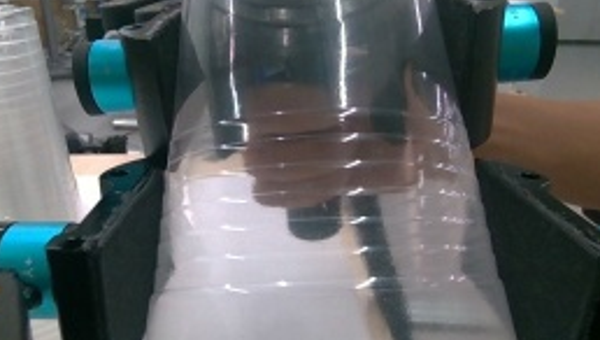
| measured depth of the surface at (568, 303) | 0.075 m |
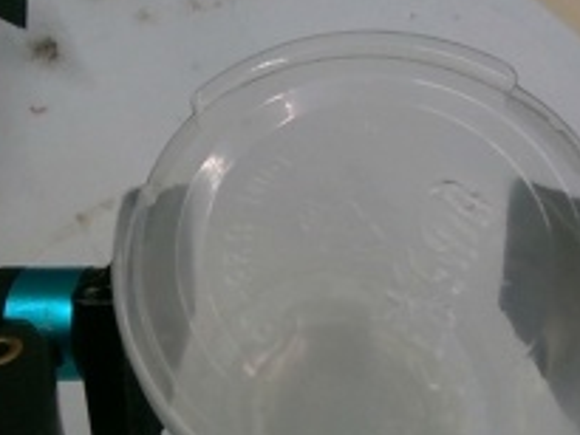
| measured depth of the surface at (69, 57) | 0.421 m |
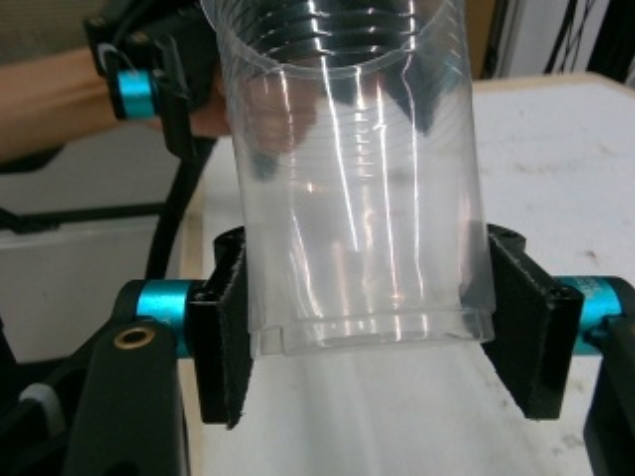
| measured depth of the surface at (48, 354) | 1.099 m |
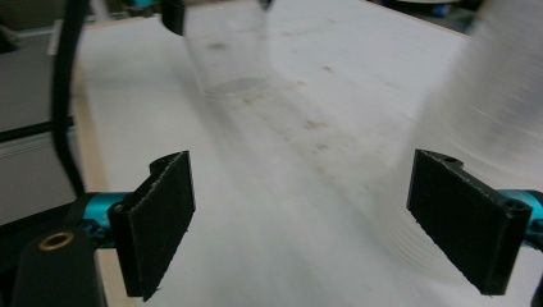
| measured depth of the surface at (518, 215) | 0.062 m |
